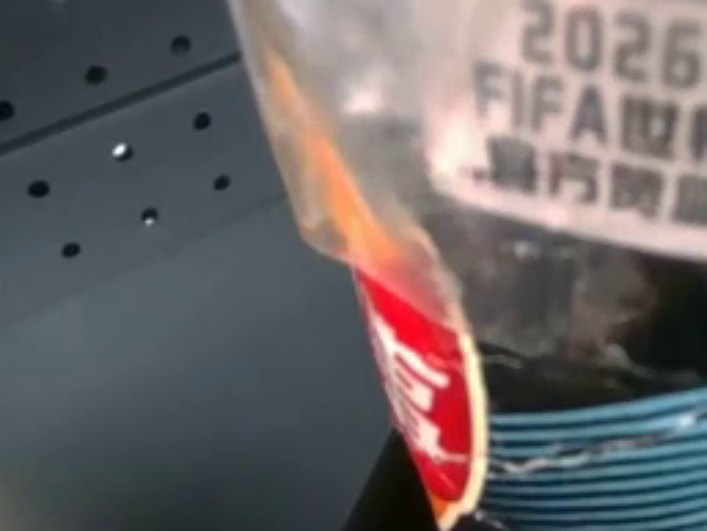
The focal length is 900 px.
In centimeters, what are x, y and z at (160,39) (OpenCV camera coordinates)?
(-4.5, -5.4, 24.3)

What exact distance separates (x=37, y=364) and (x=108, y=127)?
0.214 ft

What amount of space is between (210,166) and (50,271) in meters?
0.050

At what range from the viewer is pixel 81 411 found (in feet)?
0.820

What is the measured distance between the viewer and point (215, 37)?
251 millimetres

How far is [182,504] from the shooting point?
0.233 meters

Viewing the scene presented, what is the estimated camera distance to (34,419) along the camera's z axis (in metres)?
0.248

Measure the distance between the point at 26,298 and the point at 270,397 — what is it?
0.068m

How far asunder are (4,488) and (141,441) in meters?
0.032

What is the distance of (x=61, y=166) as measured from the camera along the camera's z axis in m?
0.247

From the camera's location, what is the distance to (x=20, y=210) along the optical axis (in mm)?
247

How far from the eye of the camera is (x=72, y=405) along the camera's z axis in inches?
9.88

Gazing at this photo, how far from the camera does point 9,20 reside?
0.220 meters

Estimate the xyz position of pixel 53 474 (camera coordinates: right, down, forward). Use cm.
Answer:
(-7.2, 5.2, 23.8)

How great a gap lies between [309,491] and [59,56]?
4.66 inches

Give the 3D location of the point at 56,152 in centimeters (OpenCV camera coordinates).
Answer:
(-6.9, -2.6, 24.4)

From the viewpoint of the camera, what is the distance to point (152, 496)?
234mm
